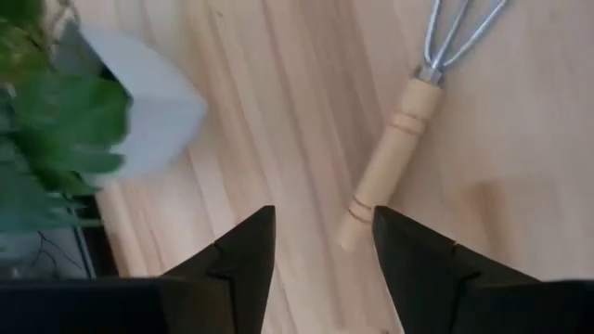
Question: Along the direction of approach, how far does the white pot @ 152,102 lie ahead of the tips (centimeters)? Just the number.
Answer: 6.2

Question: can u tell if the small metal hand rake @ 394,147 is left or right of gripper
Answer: right

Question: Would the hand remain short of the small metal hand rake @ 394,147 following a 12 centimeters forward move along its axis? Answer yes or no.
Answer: no

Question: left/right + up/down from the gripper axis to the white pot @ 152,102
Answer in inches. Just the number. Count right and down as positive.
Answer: [-3.4, -1.4]

